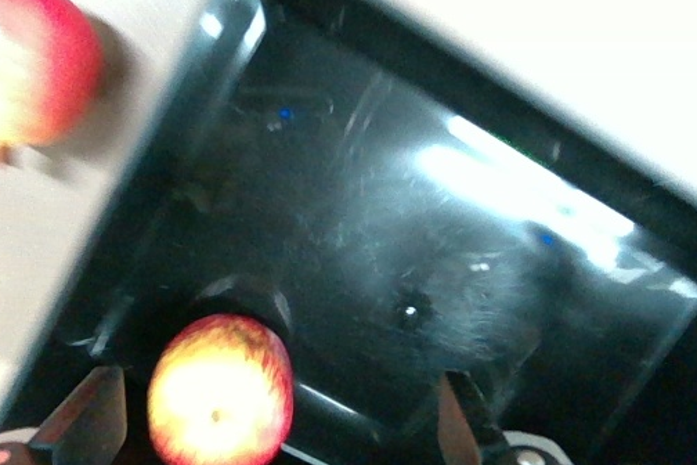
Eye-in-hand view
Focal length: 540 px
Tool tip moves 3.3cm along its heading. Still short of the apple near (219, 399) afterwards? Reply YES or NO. YES
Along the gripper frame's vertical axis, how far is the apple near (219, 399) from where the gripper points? 3.4cm down
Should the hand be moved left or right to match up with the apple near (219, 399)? left
